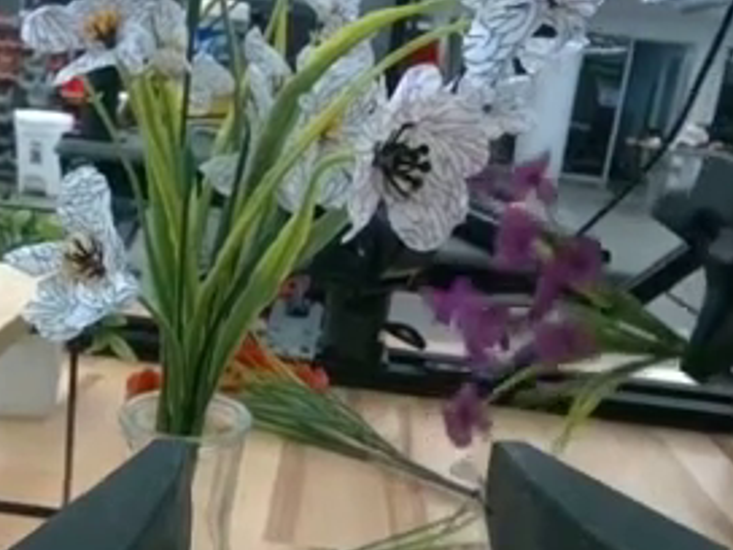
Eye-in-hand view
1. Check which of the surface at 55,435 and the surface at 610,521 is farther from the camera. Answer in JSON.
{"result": "surface at 55,435"}
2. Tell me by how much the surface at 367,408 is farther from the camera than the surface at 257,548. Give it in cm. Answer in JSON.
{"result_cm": 23.9}
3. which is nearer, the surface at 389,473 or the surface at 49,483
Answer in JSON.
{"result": "surface at 49,483"}
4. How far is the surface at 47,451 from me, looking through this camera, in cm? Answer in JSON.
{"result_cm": 56.4}
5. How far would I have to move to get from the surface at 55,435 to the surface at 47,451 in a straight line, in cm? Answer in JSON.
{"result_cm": 2.7}
